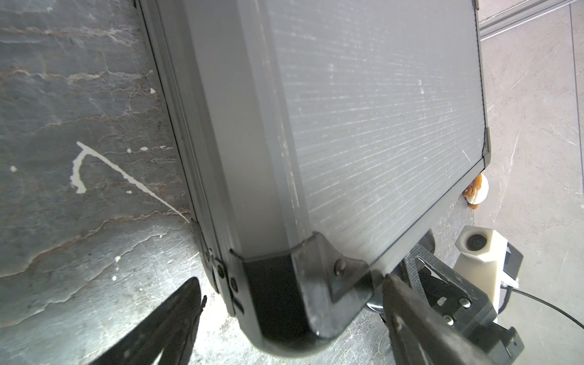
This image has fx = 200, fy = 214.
Input: The point at (344,187) and the point at (70,34): which one is nearer to the camera?
Output: point at (344,187)
Input: distance the point at (491,207) and the point at (351,122)
(in metres) No need to be exact. Number only.
Output: 0.71
Input: Is the point at (491,207) in front of the point at (266,192), as seen from the camera?
Output: No
Input: The point at (75,264) closer than 0.22 m to the lens?
Output: Yes
Input: What's the z-distance of the point at (351,122) from the camera, in metres? No need to be exact. Number only.
Output: 0.08
Input: Give the 3D distance separating the point at (266,192) and the point at (70,34). (in metres) No need to be exact. Number only.
Output: 0.14
Input: What's the distance from my viewpoint to the point at (334,234), in metres? No need to be exact. Number only.
Output: 0.08
